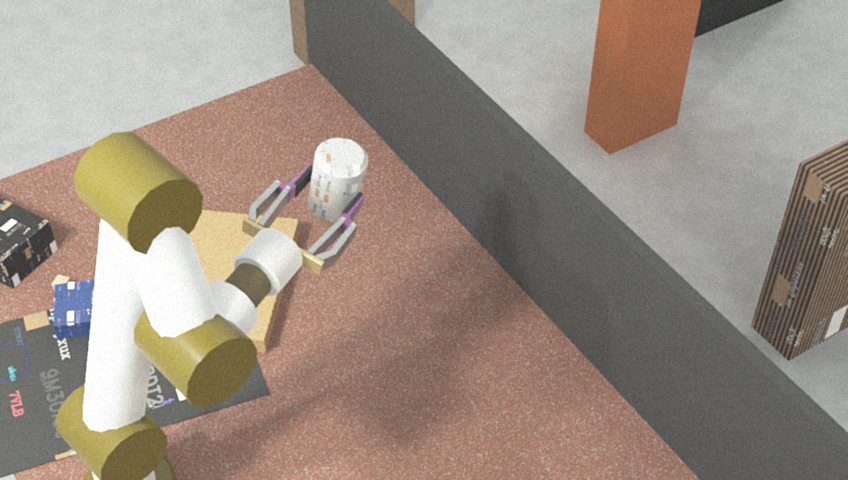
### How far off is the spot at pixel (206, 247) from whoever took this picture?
Looking through the camera, the spot at pixel (206, 247) is about 186 centimeters away.

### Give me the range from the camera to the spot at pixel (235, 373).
The scene depth at the spot at pixel (235, 373) is 134 centimeters.

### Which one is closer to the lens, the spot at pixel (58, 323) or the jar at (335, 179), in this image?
Between the spot at pixel (58, 323) and the jar at (335, 179), the one that comes first in depth is the jar at (335, 179).

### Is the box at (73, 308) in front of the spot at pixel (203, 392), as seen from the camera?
No

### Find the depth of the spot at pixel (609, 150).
The spot at pixel (609, 150) has a depth from the camera of 342 centimeters.

